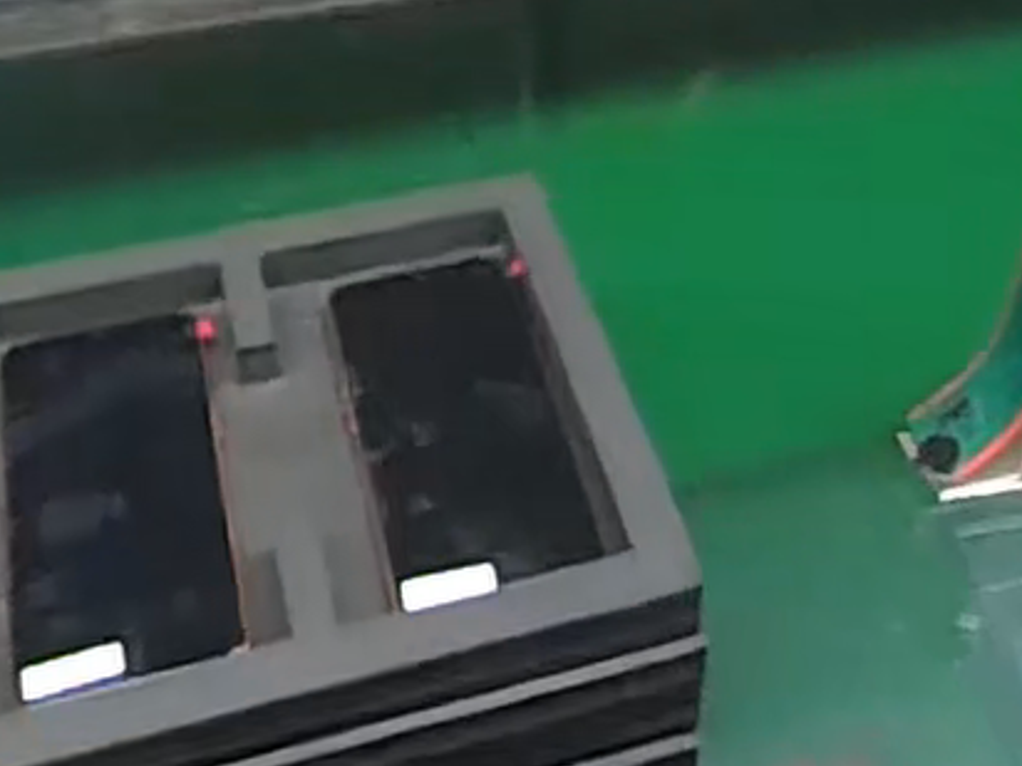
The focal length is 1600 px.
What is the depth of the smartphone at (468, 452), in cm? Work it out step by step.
Edge pixels: (430, 264), (509, 585)
True span across the view ≈ 12.4 cm
Apparent span = √((509 − 430)² + (585 − 264)²) = 331 px
Distance = focal length × true span / apparent span = 1600 × 12.4 / 331 = 59.9 cm
